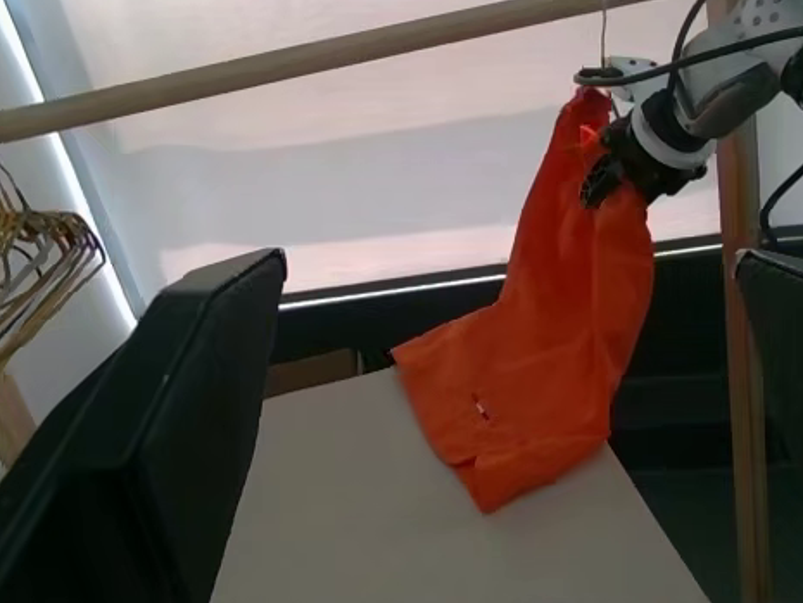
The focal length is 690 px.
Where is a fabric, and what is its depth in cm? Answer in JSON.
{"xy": [508, 384], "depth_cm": 62.4}
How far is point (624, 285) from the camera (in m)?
0.56
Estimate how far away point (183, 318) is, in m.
0.08
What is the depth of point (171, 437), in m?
0.07
